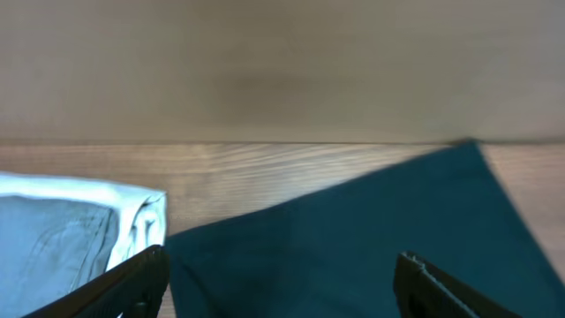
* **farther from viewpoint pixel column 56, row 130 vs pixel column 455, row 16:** pixel column 56, row 130
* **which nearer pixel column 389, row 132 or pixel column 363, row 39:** pixel column 363, row 39
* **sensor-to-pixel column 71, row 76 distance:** 262 mm
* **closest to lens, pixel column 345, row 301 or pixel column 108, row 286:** pixel column 108, row 286
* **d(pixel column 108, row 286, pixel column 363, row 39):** 230 mm
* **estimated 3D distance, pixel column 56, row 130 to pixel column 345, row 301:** 427 mm
